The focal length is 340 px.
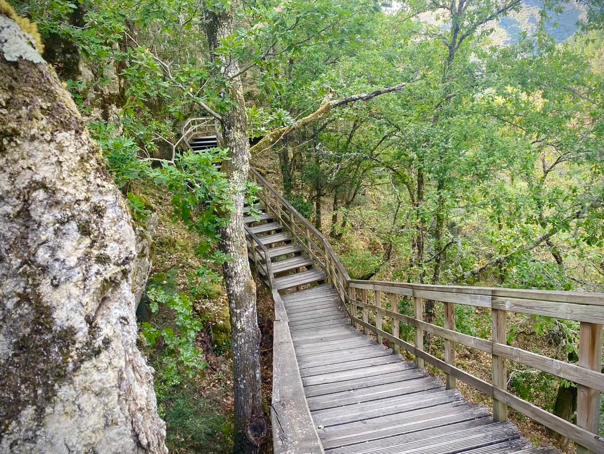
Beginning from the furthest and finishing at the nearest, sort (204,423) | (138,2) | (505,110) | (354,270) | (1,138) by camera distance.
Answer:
(354,270), (505,110), (204,423), (138,2), (1,138)

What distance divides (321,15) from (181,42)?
7310 millimetres

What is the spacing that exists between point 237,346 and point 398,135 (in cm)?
680

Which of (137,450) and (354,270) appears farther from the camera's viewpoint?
(354,270)

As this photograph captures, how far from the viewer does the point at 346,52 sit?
932 cm

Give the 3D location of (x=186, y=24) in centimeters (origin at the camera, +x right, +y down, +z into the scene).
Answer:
(-165, -289, 478)

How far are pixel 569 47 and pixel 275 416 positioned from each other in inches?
403

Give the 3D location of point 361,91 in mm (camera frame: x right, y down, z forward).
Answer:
(1370, -3104, 7549)

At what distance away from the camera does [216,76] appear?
5.13 meters

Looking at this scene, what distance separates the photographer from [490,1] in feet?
25.3

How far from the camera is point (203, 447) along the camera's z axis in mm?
6268

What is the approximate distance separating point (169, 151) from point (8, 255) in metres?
10.9

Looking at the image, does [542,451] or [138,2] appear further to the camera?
[138,2]

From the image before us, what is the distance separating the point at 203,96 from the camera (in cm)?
530

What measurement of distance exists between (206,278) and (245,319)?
8.97ft

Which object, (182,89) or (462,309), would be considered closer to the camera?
(182,89)

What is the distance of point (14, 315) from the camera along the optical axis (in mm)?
1888

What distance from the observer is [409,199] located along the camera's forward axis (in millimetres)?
10924

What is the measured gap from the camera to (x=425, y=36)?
8.76 metres

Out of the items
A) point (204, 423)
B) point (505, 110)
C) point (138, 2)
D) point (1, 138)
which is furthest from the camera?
point (505, 110)

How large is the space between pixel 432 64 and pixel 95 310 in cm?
936

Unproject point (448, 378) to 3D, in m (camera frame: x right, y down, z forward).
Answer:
(1.58, 1.63, 3.60)

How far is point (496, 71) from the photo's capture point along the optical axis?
767 centimetres
